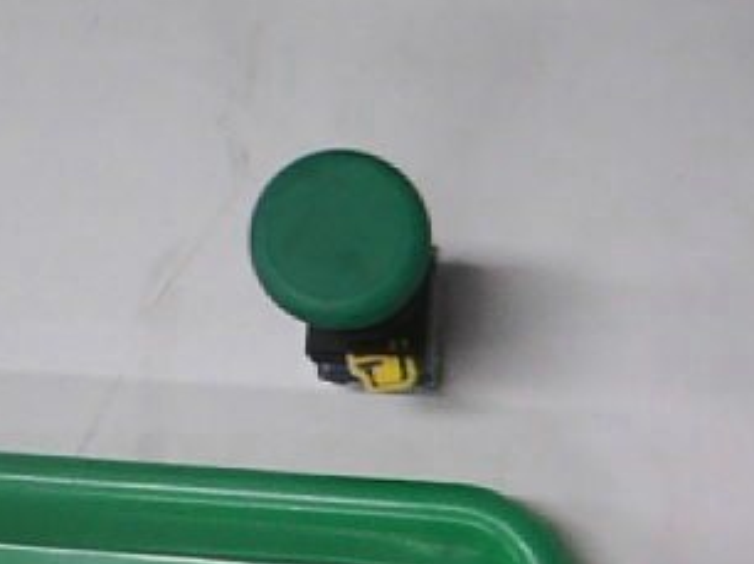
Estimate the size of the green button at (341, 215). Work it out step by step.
True size ≈ 3.8 cm
Opposite edges: (341, 151), (341, 328)
Size in the image = 328 − 151 = 177 px
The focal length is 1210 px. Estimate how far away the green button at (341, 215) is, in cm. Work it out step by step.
Distance = focal length × true size ÷ size in the image = 1210 × 3.8 ÷ 177 = 26.0 cm
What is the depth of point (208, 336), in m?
0.33
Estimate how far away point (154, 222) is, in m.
0.33
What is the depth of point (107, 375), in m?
0.33
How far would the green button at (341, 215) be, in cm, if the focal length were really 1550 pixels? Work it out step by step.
Distance = focal length × true size ÷ size in the image = 1550 × 3.8 ÷ 177 = 33.3 cm
